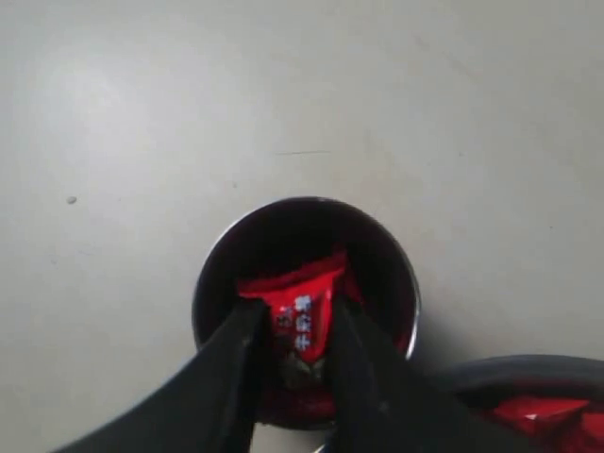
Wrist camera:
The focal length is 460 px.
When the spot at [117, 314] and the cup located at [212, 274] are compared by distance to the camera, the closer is the cup located at [212, 274].
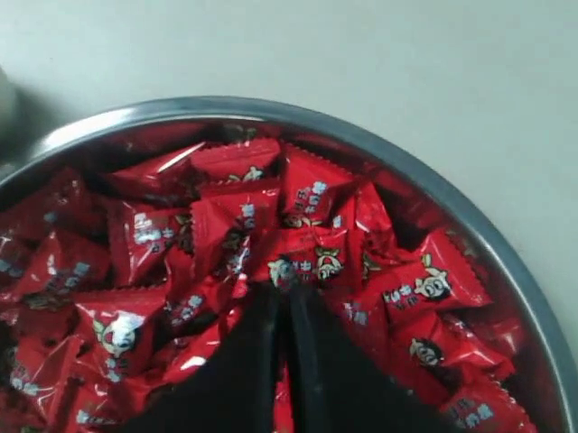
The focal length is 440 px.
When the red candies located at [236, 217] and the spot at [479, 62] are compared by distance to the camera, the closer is the red candies located at [236, 217].
